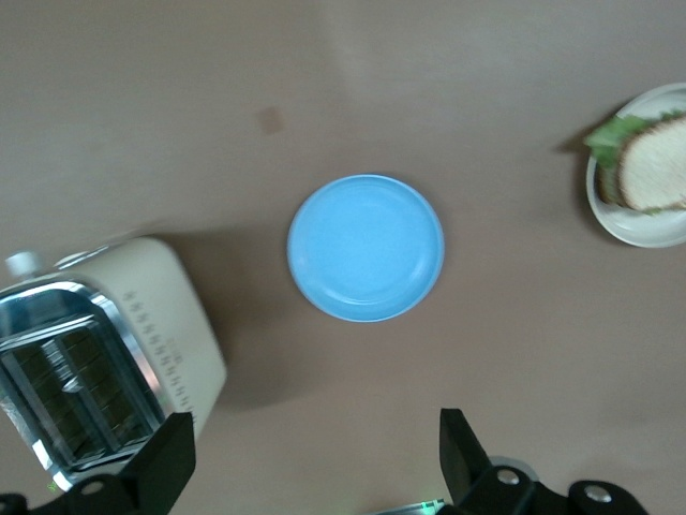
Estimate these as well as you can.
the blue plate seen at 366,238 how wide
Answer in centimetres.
Something like 20.3 centimetres.
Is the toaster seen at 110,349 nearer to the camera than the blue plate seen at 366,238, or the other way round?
The toaster, I think.
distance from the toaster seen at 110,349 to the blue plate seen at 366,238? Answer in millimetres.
I get 319 millimetres.
